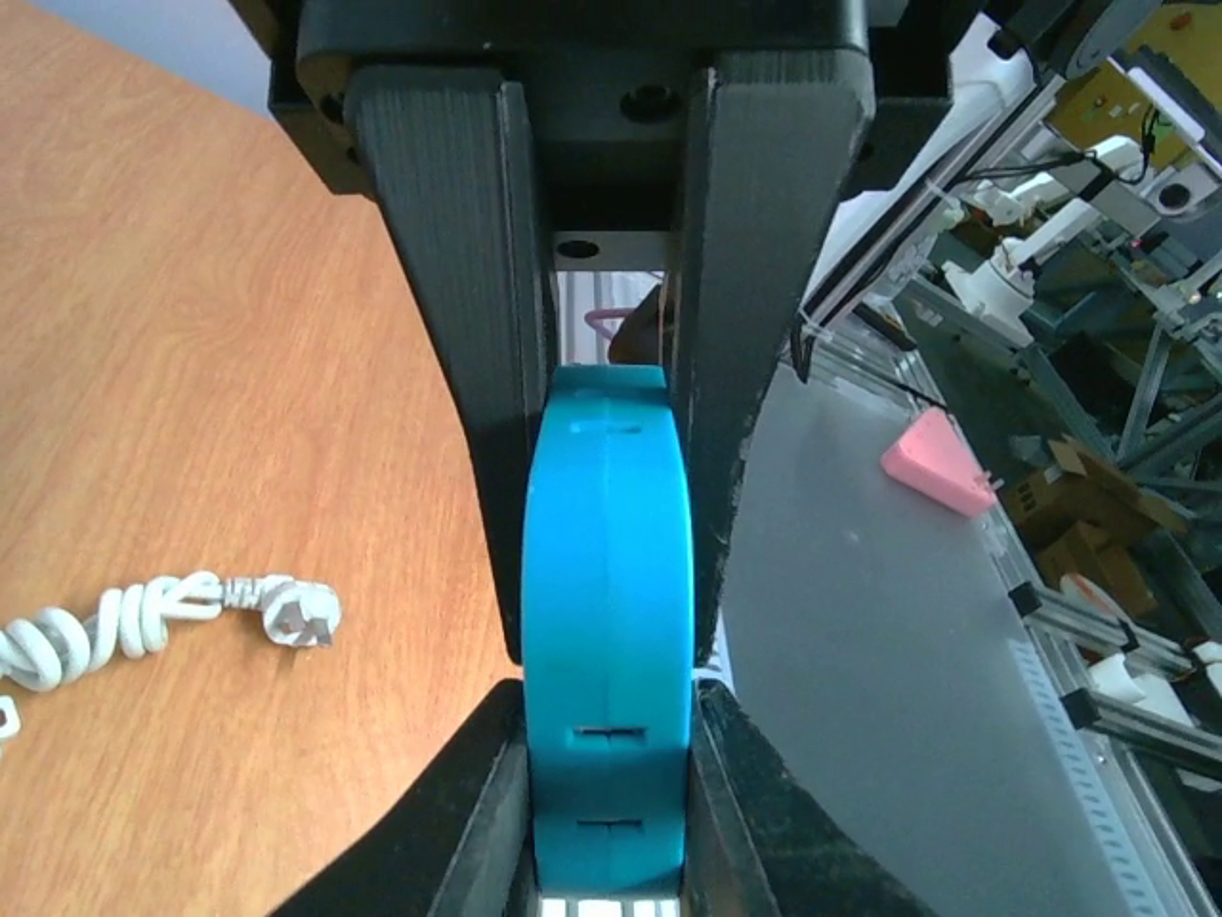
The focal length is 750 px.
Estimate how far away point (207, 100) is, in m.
0.581
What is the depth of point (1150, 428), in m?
3.295
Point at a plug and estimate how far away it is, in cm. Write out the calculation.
Position in the image: (302, 612)
Endpoints: (259, 607), (339, 620)
Apparent size = √((339 - 259)² + (620 - 607)²) = 81 px
Real size ≈ 3.4 cm
Distance = focal length · real size / apparent size = 750 · 3.4 / 81 = 31.5 cm
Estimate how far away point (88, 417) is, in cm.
36.3
